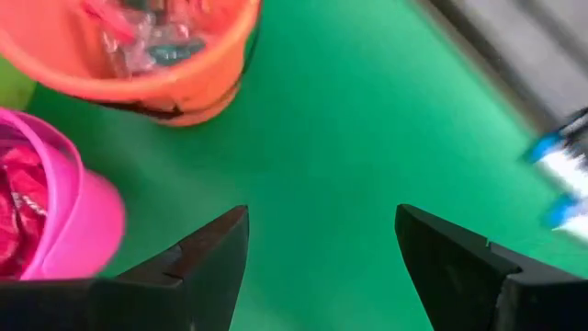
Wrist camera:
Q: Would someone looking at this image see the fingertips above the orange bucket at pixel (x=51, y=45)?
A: no
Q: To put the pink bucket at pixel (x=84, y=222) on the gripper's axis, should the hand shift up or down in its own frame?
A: down
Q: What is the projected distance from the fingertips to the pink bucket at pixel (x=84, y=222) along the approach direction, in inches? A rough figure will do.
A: 3
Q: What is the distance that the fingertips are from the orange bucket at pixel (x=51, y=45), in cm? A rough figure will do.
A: 23
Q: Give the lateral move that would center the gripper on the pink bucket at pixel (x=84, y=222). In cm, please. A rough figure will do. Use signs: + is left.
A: 15
